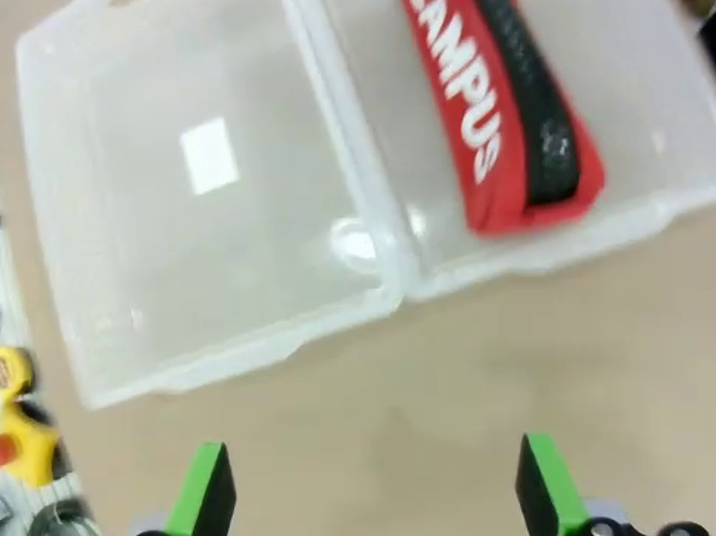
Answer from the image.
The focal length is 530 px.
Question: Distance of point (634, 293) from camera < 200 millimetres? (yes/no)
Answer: No

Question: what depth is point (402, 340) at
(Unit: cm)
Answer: Roughly 35.0 centimetres

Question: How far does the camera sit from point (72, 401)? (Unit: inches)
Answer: Roughly 15.5 inches

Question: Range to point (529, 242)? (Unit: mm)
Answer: Roughly 319 millimetres

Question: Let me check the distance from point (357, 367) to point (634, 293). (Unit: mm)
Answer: Roughly 194 millimetres

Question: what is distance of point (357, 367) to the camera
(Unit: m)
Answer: Roughly 0.354 metres

